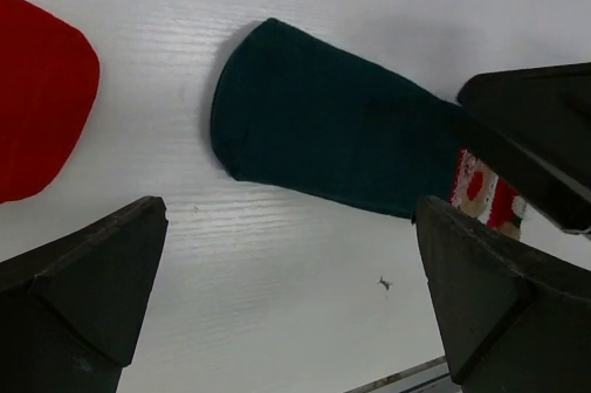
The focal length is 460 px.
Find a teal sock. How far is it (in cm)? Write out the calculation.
Pixel: (328, 136)
Edges: (320, 197), (353, 55)
Span in the image = √((353 - 320)² + (197 - 55)²) = 146 px
Physical span ≈ 8.2 cm
Distance = focal length × physical span / span in the image = 460 × 8.2 / 146 = 25.8 cm
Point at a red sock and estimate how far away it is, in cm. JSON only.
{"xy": [0, 96], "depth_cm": 17.4}
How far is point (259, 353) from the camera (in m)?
0.26
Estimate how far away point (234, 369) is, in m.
0.25
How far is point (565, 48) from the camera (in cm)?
38.7
